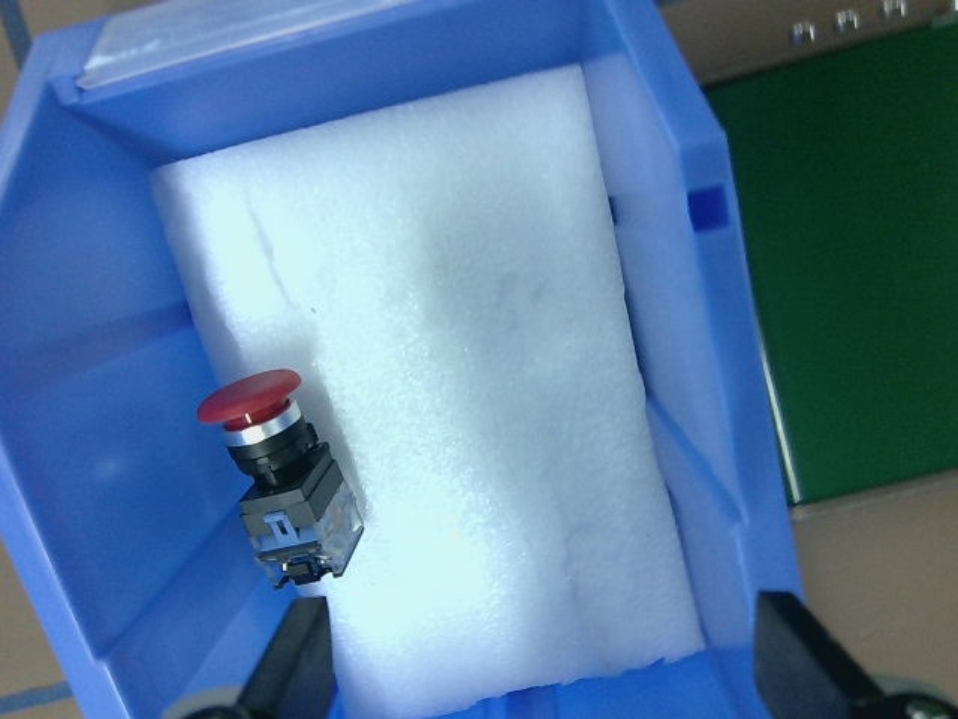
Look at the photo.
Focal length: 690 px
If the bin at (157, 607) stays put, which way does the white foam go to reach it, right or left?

left

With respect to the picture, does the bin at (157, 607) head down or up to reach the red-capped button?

up

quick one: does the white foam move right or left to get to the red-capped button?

left

